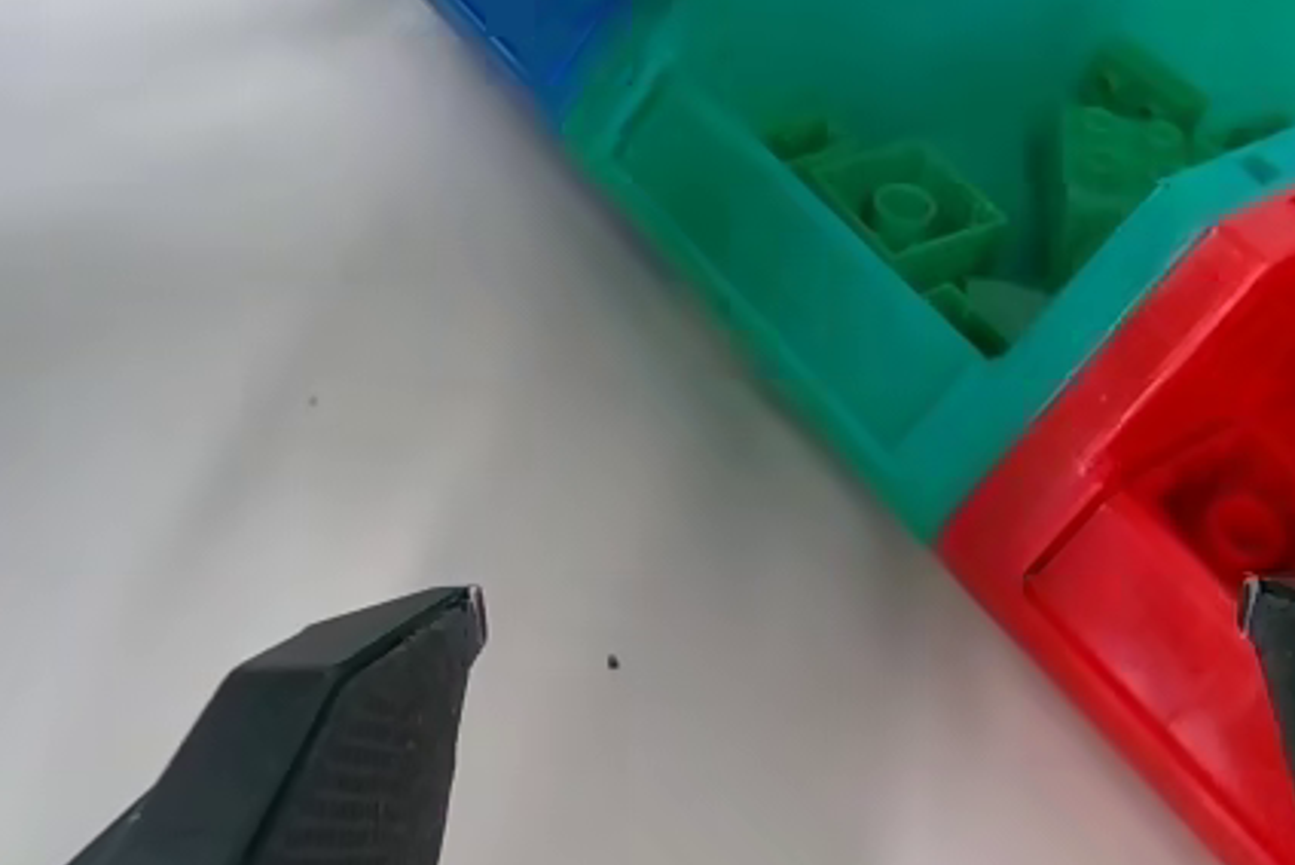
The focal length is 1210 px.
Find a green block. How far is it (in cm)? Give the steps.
Position in the image: (905, 203)
Edge pixels: (861, 154), (976, 269)
Apparent size = sqrt((976 - 861)^2 + (269 - 154)^2) = 163 px
True size ≈ 3.2 cm
Distance = focal length * true size / apparent size = 1210 * 3.2 / 163 = 23.8 cm
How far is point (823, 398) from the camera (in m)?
0.20
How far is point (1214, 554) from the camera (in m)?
0.19
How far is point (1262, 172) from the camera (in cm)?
18.7
